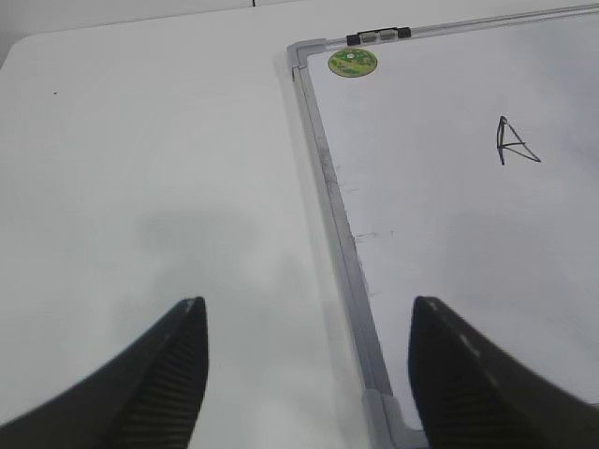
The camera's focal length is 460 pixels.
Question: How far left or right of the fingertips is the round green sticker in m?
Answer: 0.051 metres right.

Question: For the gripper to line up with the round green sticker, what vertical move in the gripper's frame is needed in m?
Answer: 0.040 metres up.

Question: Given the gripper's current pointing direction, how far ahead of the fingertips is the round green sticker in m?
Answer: 0.433 metres.

